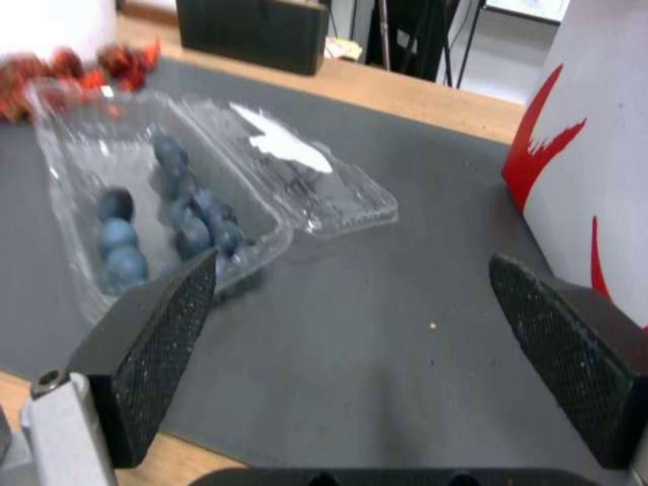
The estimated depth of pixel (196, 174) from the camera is 0.249 metres.
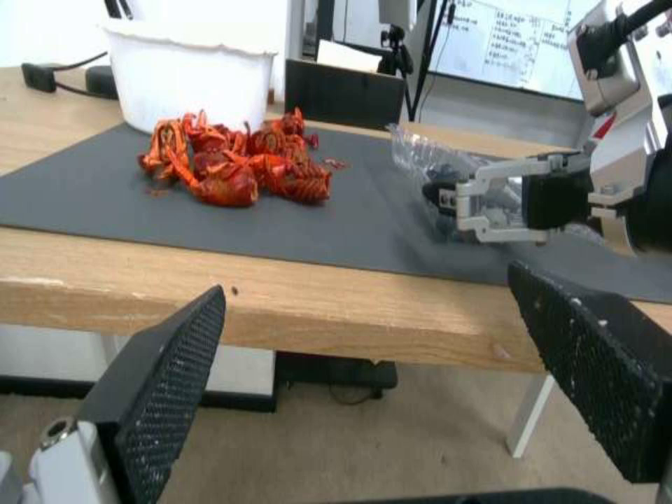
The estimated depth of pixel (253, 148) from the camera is 0.366 metres.
